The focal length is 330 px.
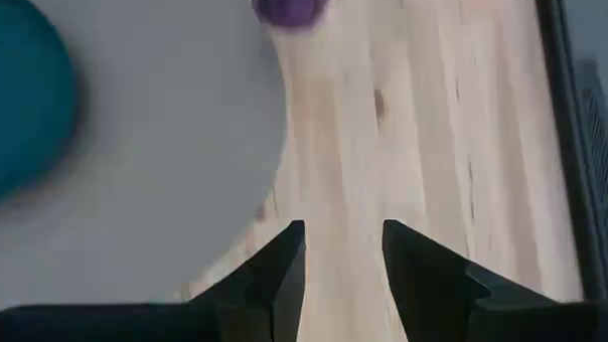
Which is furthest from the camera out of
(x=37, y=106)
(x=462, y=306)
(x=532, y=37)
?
(x=532, y=37)

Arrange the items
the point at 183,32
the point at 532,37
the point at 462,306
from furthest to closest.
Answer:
1. the point at 532,37
2. the point at 183,32
3. the point at 462,306

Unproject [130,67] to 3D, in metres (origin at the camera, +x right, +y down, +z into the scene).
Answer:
(-0.160, -0.095, 0.305)

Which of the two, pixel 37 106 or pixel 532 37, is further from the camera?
pixel 532 37

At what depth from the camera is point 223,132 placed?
12.34 inches

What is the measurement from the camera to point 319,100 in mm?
336

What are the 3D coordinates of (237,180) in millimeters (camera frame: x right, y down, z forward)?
(-63, 9, 310)

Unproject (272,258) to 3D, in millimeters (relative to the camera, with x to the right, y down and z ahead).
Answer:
(-7, 20, 76)

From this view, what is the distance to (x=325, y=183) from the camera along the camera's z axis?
326mm

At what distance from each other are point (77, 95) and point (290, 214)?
21.9cm

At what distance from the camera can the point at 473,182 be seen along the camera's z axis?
14.01 inches

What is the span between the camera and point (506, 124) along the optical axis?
0.37 m

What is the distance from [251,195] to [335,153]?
94 millimetres

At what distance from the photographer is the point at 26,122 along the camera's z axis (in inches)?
10.79

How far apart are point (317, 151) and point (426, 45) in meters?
0.18

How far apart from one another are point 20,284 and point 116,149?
0.13 m

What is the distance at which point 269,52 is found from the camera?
13.06 inches

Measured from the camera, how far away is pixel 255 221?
30.8 centimetres

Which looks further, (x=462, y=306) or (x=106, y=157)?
(x=106, y=157)

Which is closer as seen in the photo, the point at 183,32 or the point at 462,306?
the point at 462,306

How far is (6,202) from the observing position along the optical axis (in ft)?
0.90

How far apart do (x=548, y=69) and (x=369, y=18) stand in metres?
0.23

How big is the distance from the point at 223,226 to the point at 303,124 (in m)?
0.13
